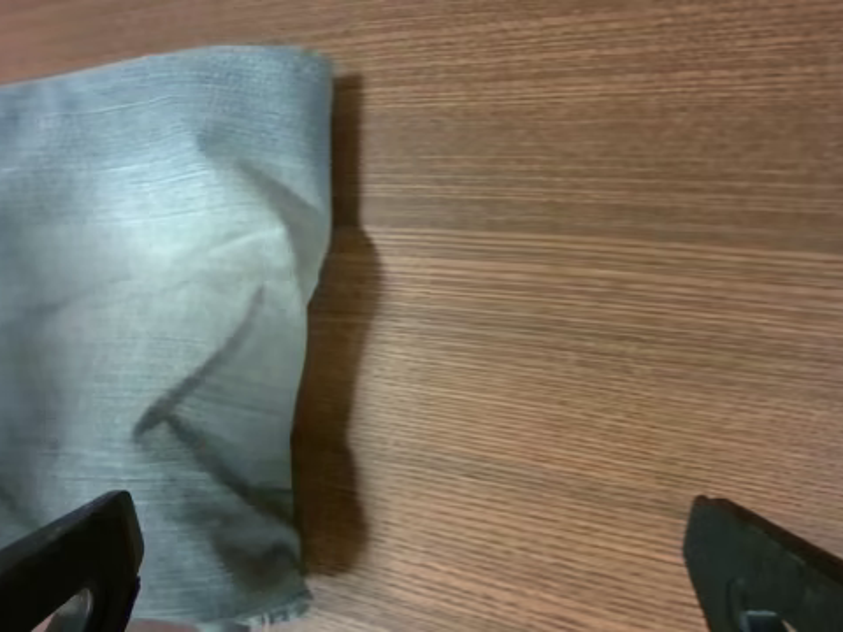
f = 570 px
The horizontal offset in the image from the tool tip to the denim located at x=100, y=199 is 6.0 in left.
Per the wrist feed, pointing the jaws at the denim located at x=100, y=199 needs a move up.
Looking through the camera, the denim located at x=100, y=199 is about 10.3 in away.
